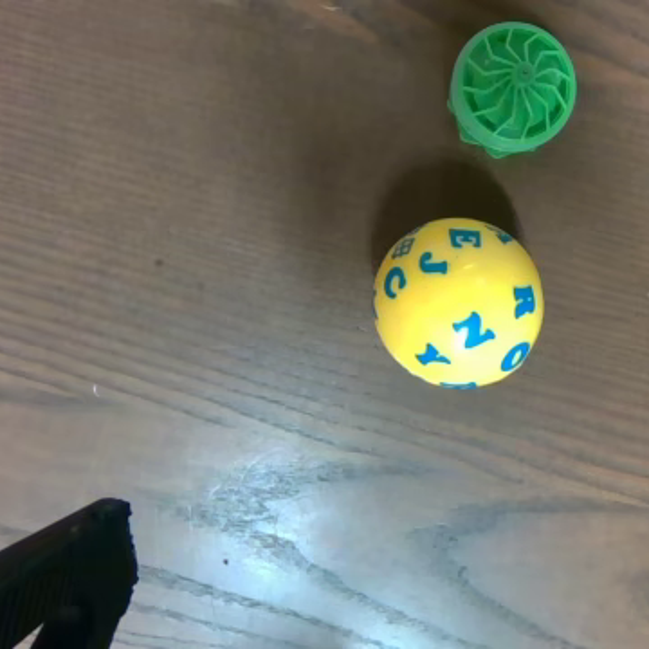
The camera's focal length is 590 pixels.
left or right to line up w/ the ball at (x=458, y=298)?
right
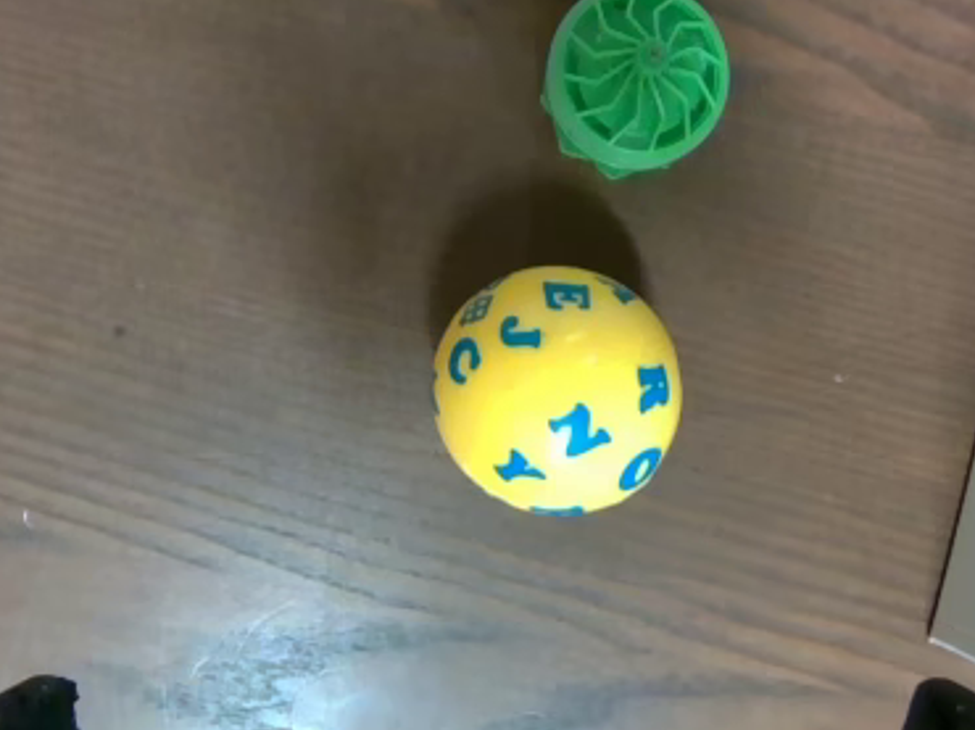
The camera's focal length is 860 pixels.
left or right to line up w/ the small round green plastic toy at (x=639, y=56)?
right
